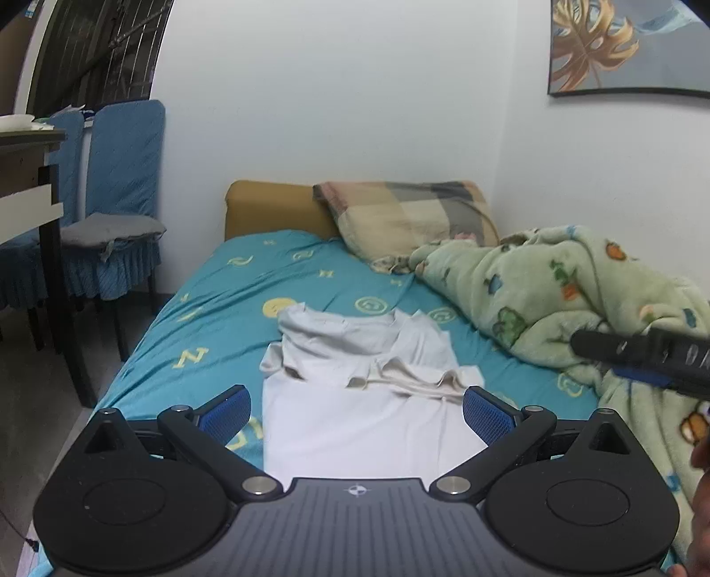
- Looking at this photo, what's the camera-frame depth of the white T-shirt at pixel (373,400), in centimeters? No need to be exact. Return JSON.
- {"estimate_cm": 36}
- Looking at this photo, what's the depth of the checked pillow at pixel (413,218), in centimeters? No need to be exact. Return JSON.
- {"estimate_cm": 107}
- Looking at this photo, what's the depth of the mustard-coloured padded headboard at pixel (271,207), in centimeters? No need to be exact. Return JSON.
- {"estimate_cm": 109}
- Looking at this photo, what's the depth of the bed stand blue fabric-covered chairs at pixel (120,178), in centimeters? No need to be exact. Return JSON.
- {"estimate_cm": 99}
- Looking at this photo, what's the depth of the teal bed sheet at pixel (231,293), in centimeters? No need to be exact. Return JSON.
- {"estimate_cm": 62}
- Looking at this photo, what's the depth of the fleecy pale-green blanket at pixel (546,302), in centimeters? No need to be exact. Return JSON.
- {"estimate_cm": 56}
